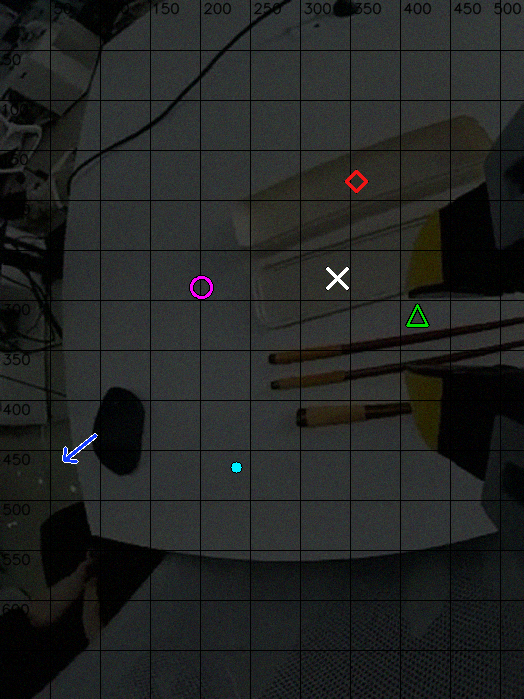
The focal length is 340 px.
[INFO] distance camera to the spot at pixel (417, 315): 23 centimeters
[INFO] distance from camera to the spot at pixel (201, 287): 33 centimeters
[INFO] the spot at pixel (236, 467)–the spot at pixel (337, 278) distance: 18 centimeters
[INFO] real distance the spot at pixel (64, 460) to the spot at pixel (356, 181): 210 centimeters
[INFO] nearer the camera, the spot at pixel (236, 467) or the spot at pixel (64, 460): The spot at pixel (236, 467)
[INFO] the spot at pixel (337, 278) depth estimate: 26 centimeters
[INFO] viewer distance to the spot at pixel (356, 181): 25 centimeters
